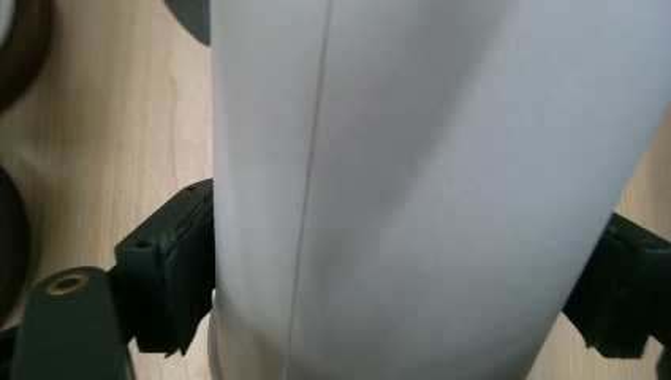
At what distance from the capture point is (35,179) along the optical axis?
15.0 centimetres

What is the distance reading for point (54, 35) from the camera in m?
0.16

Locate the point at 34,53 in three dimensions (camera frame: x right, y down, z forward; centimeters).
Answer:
(-12.8, -5.8, 14.6)

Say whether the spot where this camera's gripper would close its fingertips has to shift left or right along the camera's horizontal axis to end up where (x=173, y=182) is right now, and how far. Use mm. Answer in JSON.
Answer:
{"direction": "left", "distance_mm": 83}

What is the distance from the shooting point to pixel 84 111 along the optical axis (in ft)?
0.51

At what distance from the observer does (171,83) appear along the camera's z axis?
159 mm

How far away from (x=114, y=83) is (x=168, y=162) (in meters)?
0.04

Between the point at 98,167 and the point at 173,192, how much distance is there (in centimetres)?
3.5

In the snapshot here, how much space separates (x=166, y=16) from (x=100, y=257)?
0.377 feet

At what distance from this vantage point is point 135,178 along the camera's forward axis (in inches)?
6.02

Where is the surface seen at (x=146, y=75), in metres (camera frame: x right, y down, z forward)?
(-0.087, -0.053, 0.158)

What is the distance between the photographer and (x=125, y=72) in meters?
0.16

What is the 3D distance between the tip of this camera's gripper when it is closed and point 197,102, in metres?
0.10

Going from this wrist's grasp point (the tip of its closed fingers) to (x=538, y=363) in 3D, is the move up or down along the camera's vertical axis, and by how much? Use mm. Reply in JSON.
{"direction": "down", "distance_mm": 73}

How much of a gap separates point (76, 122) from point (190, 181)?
5.8 centimetres

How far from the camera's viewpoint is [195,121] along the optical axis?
0.16 m

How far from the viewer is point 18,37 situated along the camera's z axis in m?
0.14

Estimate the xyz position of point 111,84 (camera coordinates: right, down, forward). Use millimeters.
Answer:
(-102, -48, 157)

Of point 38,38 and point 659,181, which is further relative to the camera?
point 659,181

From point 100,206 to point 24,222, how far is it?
0.03 m

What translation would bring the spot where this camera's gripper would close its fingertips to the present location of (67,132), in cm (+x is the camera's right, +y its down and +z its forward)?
(-13.1, -3.2, 4.1)

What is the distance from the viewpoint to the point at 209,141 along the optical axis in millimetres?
157

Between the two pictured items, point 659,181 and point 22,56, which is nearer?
point 22,56
